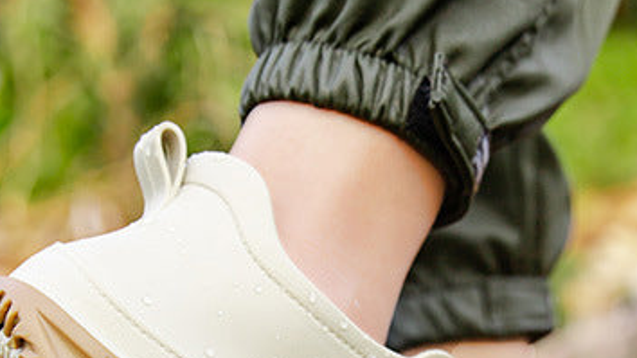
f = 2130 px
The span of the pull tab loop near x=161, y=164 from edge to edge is 1.6 centimeters.
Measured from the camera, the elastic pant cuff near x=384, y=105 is 66.6 centimeters away.
